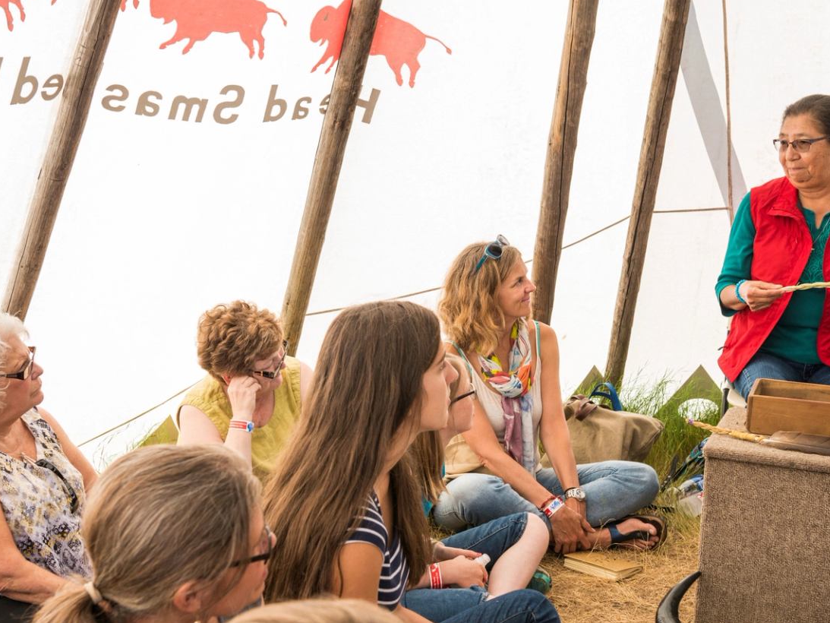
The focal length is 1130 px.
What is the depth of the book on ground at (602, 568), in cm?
373.2
